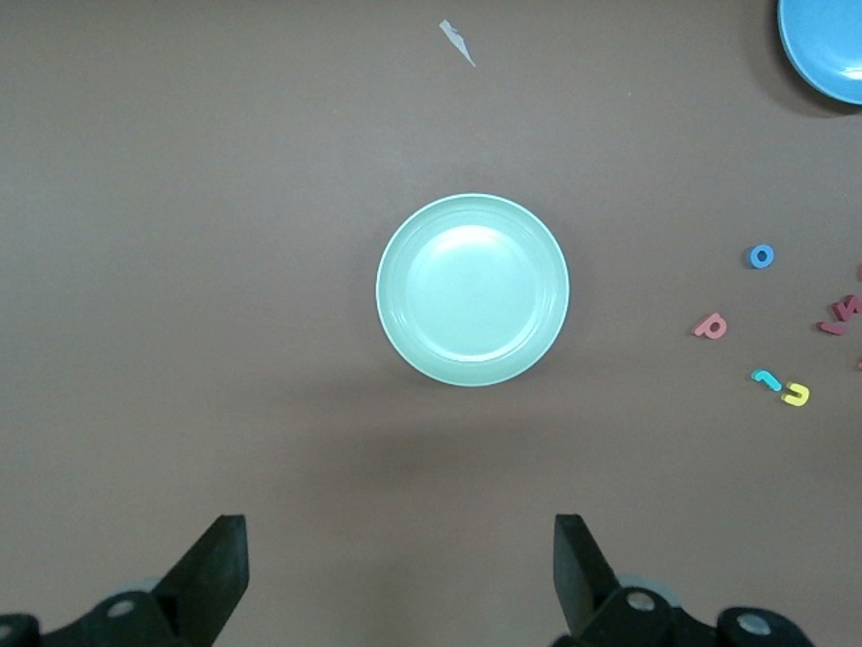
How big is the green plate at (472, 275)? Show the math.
Physical size ≈ 19.6 cm
Opposite edges: (404, 357), (540, 221)
Size in the image = √((540 - 404)² + (357 - 221)²) = 192 px
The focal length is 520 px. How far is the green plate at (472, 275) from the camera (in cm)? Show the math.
Distance = focal length · physical size / size in the image = 520 · 19.6 / 192 = 53.1 cm
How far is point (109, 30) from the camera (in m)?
0.52
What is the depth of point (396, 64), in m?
0.53
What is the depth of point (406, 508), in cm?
59.2
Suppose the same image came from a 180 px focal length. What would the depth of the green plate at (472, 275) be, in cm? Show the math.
Distance = focal length · physical size / size in the image = 180 · 19.6 / 192 = 18.4 cm
